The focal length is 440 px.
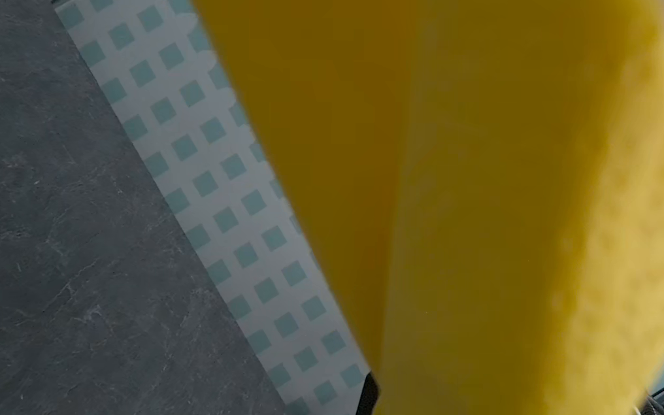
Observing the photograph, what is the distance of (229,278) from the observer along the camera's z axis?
2.460ft

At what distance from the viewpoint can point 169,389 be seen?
52.1cm

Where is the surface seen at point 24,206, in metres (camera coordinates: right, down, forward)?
(-0.271, -0.003, 0.490)

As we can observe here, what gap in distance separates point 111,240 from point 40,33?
0.919 ft

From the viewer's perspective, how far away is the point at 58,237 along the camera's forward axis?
0.507 m

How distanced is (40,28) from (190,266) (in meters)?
0.337

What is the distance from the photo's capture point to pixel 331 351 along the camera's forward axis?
729mm

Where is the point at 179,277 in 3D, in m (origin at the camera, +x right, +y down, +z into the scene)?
(-0.186, 0.083, 0.642)

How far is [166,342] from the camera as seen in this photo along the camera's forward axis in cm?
55.7

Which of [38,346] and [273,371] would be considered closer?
[38,346]

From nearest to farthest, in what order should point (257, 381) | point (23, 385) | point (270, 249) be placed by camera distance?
point (23, 385), point (257, 381), point (270, 249)

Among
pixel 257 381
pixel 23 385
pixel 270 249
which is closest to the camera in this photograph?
pixel 23 385

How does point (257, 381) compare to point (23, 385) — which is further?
point (257, 381)

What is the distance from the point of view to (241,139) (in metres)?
0.731

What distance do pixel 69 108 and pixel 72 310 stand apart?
26.4 cm

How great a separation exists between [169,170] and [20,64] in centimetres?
21.5

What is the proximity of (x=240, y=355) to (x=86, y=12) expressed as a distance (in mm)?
530

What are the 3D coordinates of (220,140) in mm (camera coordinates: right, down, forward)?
(-160, -98, 737)

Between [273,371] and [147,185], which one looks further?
[273,371]

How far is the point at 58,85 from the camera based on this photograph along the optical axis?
0.628 metres

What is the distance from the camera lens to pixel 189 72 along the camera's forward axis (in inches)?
29.05

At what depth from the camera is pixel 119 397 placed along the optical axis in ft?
1.534

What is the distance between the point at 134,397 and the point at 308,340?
0.296 meters
